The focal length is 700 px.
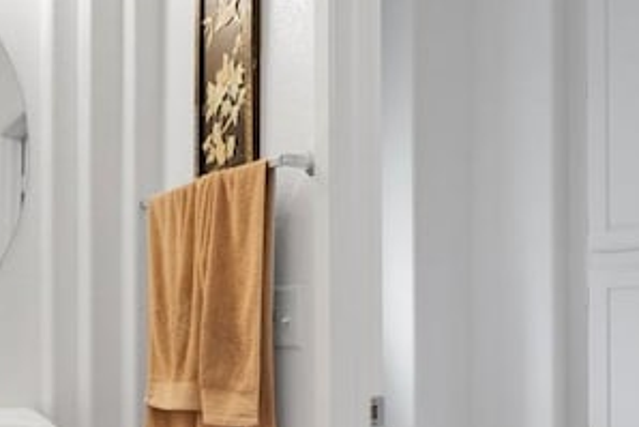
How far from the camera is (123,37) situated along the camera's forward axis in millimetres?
1959

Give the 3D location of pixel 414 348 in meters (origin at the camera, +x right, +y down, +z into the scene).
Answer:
(0.32, 0.47, 2.49)

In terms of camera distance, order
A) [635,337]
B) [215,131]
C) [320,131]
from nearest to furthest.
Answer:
[320,131], [215,131], [635,337]

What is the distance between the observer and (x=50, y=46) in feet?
6.40

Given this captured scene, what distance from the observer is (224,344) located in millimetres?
1446

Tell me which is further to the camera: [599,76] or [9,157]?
[599,76]

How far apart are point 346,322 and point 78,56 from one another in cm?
115

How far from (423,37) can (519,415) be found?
1337mm

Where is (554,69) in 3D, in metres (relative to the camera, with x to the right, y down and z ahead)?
(0.73, -0.45, 2.52)

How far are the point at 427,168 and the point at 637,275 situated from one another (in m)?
0.73

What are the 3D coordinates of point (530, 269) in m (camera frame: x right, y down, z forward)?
(0.68, 0.20, 2.51)

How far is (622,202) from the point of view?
7.89ft

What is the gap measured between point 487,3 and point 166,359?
1.83m

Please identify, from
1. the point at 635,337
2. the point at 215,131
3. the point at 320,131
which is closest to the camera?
the point at 320,131

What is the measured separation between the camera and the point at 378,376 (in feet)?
4.44

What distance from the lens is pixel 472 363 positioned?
264 cm

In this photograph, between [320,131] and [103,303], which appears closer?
[320,131]

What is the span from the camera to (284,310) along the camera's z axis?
57.3 inches

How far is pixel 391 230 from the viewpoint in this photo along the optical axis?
2613mm

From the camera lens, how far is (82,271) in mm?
1846

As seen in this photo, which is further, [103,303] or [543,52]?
[543,52]

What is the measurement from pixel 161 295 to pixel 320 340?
1.64 feet

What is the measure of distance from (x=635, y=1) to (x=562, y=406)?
50.1 inches
